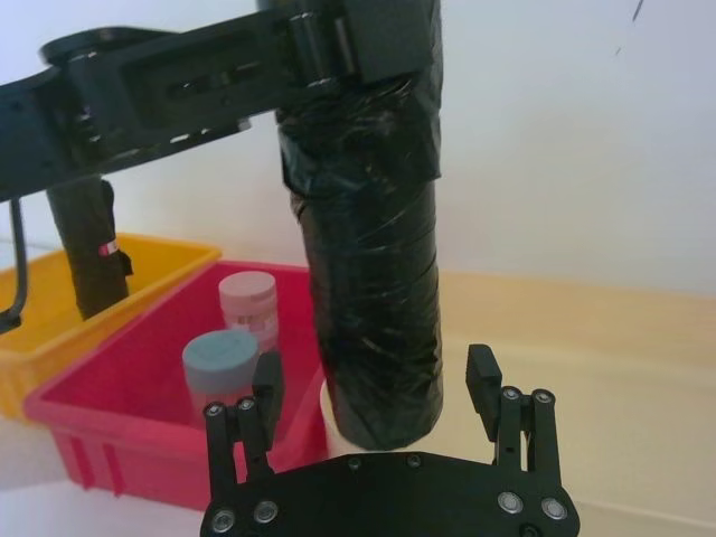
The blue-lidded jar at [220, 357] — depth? 28.7 cm or so.
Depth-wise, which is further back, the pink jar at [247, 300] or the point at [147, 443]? Farther: the pink jar at [247, 300]
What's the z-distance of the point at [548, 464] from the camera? Depth: 11.1 cm.
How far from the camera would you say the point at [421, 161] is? The camera is 11.8 cm from the point at [421, 161].
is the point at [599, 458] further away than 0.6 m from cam no
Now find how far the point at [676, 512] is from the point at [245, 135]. Roughly 51.2 cm in a straight line.
